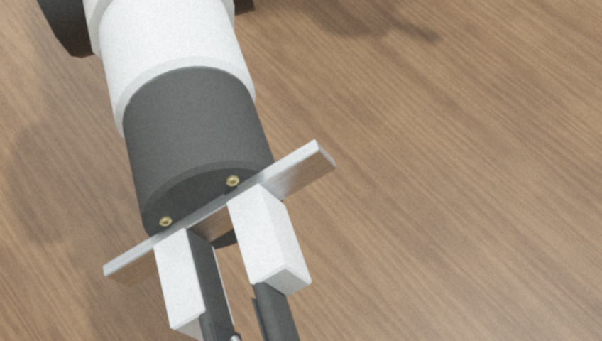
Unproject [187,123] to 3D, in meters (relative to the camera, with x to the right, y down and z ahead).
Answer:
(-0.047, -0.019, 0.304)

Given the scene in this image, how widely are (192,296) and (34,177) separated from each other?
0.39 m

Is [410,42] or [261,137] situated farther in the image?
[410,42]

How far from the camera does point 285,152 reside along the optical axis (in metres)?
0.60

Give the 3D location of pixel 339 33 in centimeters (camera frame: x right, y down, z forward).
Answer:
(3.4, -12.2, 65.8)

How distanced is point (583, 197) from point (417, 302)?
0.481ft

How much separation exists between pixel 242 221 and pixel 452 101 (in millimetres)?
353

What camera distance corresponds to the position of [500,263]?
52.6cm

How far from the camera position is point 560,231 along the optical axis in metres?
0.53

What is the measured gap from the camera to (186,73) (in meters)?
0.32

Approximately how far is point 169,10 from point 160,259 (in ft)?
0.39

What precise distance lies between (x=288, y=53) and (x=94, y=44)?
292mm

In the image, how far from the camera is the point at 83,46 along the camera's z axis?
41.4cm

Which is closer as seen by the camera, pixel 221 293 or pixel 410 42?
pixel 221 293

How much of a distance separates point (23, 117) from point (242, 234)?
1.441 feet

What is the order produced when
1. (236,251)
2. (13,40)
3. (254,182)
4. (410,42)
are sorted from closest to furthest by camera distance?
1. (254,182)
2. (236,251)
3. (410,42)
4. (13,40)

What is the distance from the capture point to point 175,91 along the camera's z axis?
1.035ft

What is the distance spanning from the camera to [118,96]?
0.33 m

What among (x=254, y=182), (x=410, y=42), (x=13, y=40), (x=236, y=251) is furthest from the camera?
(x=13, y=40)

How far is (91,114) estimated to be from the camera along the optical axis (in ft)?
2.13

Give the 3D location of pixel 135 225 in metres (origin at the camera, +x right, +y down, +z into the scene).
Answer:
(-0.131, 0.043, 0.585)

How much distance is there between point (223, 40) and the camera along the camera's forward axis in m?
0.34

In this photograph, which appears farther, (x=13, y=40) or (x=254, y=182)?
(x=13, y=40)
